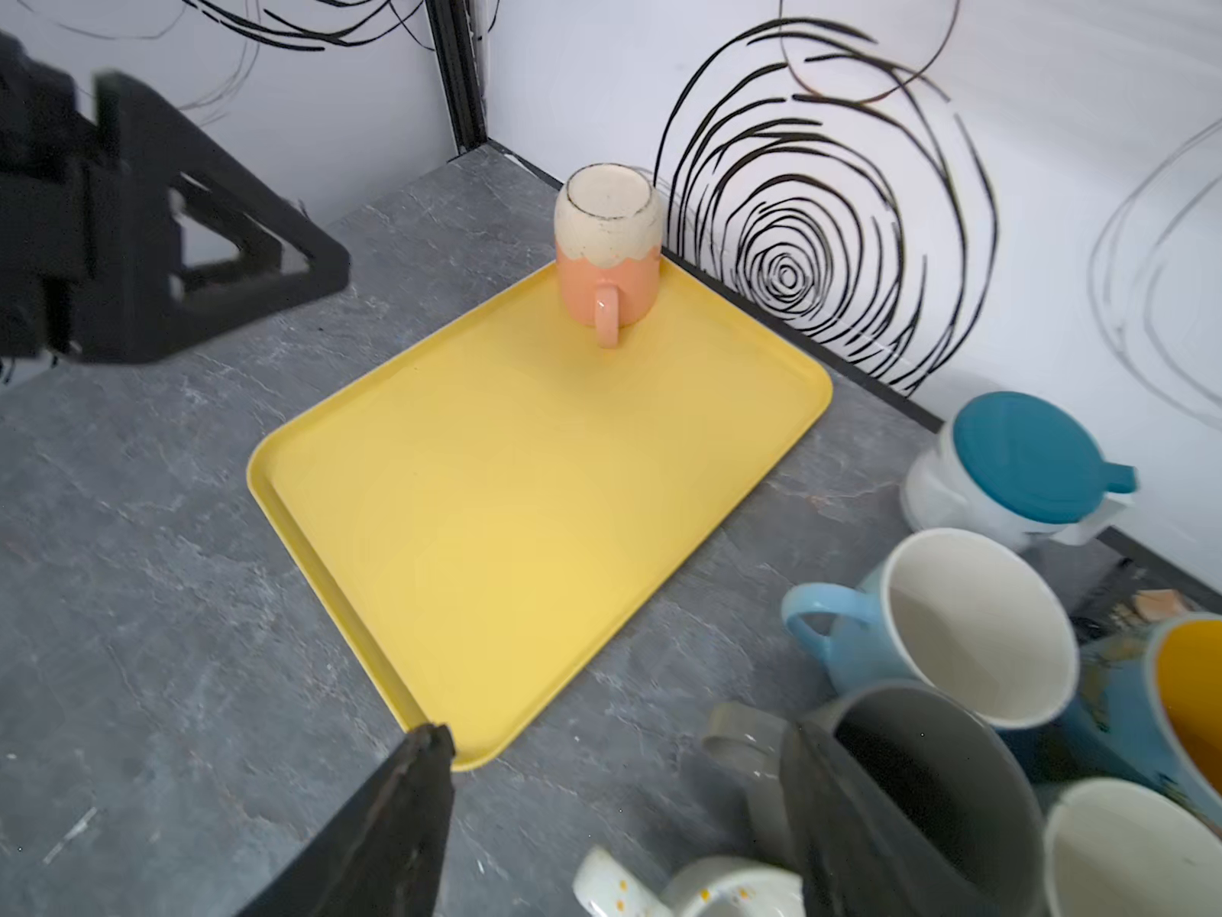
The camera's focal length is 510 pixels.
Operator: For someone facing the lens head-on, which arm, left or right, would have to reach across their body to touch the blue mug near [1207, 714]?
[A] right
[B] left
Robot: [A]
Operator: For a product photo, which of the teal lid near [1028, 453] or the yellow tray near [489, 494] would fit in the smaller light tent?
[A] the yellow tray
[B] the teal lid
Robot: [B]
Operator: Which side edge of the frame is the blue mug near [1207, 714] farthest from: left or right?
[A] right
[B] left
Robot: [B]
